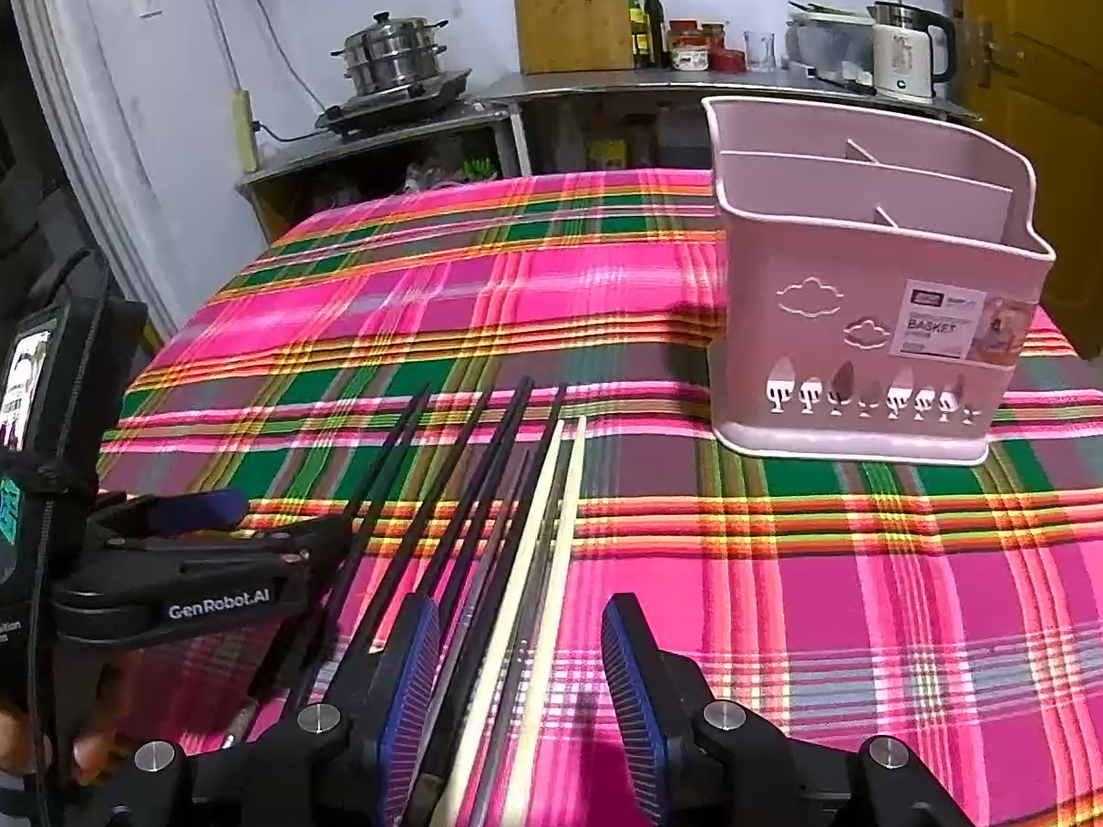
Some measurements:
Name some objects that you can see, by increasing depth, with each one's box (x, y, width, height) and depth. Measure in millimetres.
plastic storage container: [704, 97, 351, 368], 161 mm
black chopstick: [281, 387, 212, 333], 207 mm
black chopstick: [222, 388, 208, 360], 209 mm
clear drinking glass: [744, 30, 34, 42], 1076 mm
glass jar: [671, 29, 39, 42], 1107 mm

